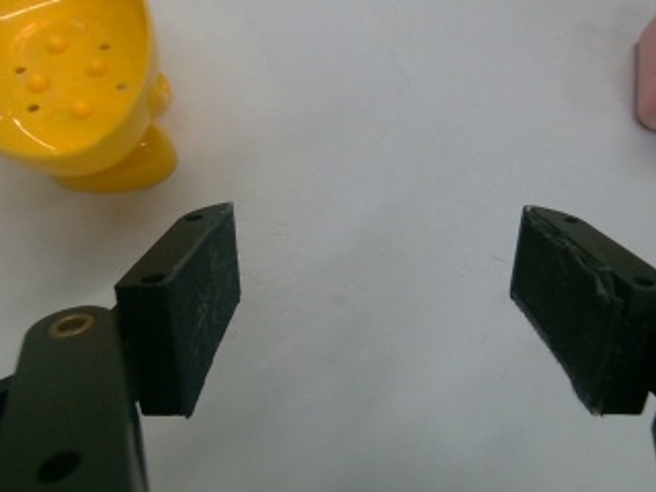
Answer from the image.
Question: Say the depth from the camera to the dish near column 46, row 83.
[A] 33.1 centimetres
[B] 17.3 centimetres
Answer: [B]

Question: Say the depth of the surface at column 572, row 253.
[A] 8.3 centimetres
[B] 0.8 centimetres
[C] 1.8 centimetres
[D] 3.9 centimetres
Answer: [A]

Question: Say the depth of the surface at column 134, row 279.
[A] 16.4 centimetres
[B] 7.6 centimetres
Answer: [B]

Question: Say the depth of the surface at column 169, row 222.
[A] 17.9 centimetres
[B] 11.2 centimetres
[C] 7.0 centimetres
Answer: [A]

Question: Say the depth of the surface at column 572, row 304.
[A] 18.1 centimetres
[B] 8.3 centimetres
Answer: [B]

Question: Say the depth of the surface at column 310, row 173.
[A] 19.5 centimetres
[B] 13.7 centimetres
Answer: [A]

